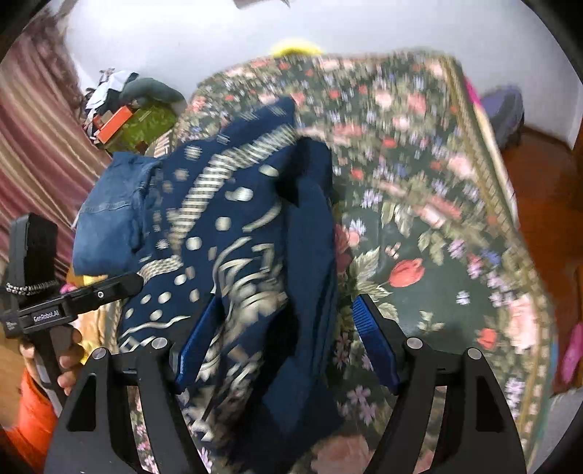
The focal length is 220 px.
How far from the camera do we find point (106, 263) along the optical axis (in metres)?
0.267

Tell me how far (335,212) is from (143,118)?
1.624 meters

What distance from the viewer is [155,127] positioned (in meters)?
1.275

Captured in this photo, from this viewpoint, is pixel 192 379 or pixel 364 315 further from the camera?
pixel 364 315

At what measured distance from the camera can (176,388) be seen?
0.188ft

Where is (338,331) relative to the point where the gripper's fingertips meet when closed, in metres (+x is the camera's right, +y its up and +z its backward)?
(0.038, -0.030, -0.024)

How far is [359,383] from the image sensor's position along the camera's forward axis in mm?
126

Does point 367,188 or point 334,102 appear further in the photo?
point 334,102

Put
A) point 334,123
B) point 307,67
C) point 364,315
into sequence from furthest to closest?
point 307,67 > point 334,123 > point 364,315

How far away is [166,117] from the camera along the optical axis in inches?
52.93

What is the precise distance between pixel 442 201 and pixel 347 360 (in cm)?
22.0

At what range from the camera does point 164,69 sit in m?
1.057

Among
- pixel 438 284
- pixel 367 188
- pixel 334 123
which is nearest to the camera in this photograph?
pixel 438 284

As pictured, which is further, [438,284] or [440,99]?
[440,99]

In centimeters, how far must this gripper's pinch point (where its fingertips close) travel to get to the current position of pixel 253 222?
5.2

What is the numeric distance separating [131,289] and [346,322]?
188 millimetres

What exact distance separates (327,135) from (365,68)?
23.6 centimetres

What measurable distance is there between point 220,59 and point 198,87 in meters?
0.841

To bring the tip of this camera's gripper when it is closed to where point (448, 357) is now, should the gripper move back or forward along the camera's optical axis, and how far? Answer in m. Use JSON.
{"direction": "back", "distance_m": 0.068}

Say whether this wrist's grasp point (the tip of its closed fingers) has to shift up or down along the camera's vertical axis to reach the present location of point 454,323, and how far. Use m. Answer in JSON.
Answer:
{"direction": "down", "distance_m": 0.020}

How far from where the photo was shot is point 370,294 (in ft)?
0.532

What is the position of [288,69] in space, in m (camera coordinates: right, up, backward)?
(0.009, 0.450, -0.464)

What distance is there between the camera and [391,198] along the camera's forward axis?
0.638ft

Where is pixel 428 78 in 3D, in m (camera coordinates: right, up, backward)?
(0.311, 0.352, -0.316)

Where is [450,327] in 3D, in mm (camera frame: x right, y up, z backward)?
(112, -58, -114)

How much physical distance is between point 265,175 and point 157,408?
13.0cm

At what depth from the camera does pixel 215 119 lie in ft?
1.495
